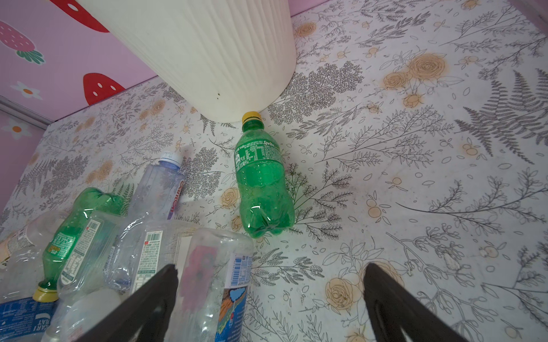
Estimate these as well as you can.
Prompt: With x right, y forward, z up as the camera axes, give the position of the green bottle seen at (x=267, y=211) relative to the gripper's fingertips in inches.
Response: (-0.1, 4.1, 0.3)

